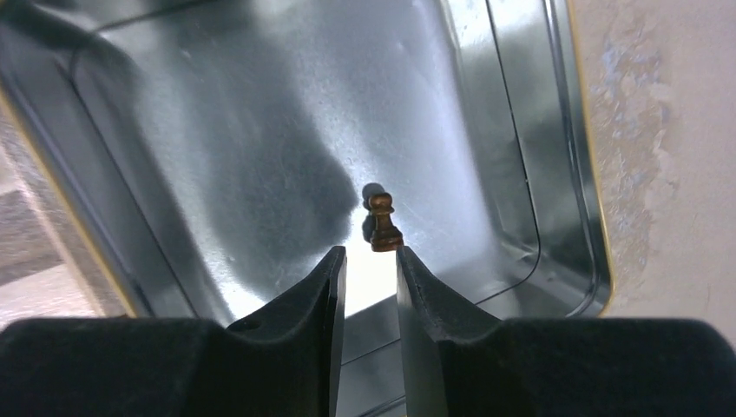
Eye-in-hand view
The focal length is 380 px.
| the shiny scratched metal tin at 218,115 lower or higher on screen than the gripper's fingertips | higher |
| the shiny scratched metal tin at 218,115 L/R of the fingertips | left |
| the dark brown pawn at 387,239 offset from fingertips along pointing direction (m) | 0.021 |
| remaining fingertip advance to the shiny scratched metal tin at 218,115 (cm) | 5.2 |
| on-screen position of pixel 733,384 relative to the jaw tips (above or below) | below |
